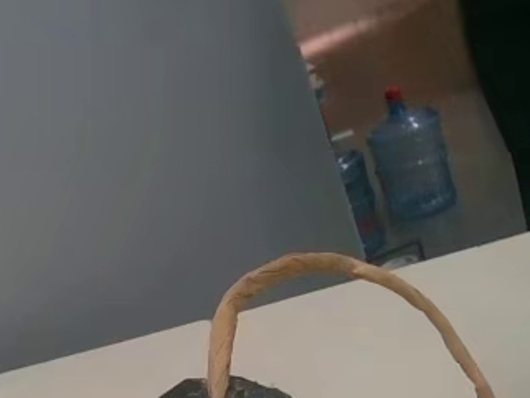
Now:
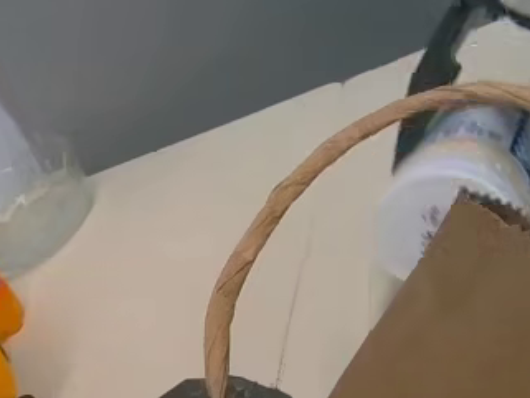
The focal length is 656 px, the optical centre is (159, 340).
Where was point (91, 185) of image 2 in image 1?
out of view
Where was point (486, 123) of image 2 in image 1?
out of view
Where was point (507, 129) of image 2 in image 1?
out of view
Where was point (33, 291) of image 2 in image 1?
out of view
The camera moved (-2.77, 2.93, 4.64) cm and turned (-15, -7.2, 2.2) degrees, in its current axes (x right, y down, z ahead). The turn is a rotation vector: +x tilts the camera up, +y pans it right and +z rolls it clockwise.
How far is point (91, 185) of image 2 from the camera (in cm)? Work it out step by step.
In image 1: out of view, so can't triangulate
Estimated depth: about 74.4 cm
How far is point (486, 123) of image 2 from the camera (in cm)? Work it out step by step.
In image 1: out of view, so can't triangulate
Estimated depth: about 24.2 cm
